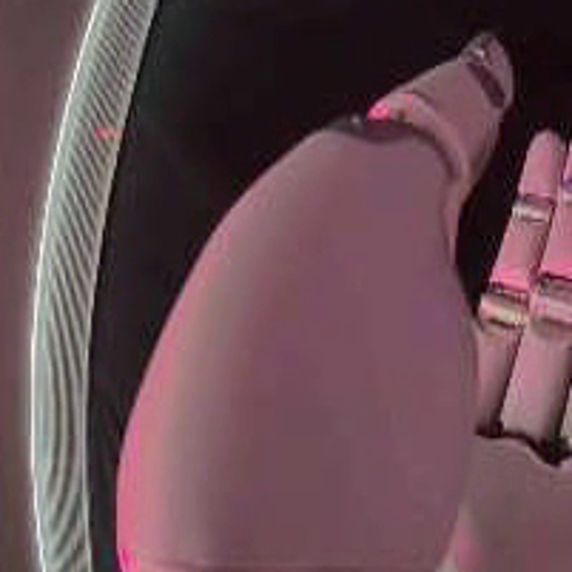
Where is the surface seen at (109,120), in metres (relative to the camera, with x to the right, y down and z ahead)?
(-0.601, -0.398, 1.208)

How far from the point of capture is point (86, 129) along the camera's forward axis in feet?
3.873

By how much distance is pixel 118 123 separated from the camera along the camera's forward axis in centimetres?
122.3

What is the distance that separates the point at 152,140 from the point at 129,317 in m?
0.383

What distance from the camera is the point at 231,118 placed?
2.591ft

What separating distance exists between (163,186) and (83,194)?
1.390ft

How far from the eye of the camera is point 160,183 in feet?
3.231

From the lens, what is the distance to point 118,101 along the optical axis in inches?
47.56

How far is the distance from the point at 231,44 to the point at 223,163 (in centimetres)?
22.6

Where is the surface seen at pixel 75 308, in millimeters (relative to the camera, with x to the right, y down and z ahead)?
(-702, 78, 1247)

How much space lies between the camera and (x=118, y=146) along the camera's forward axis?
1.238 m

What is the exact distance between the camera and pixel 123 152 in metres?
1.207

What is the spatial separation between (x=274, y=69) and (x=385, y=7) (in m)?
0.236

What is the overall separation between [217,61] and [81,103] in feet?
1.955

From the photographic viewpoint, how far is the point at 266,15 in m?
0.743

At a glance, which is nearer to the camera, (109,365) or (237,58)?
(237,58)

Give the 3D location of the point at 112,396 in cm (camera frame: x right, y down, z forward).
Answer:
(-53.5, 27.3, 116.2)

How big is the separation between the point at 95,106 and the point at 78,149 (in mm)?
120

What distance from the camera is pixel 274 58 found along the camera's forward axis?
70.5cm
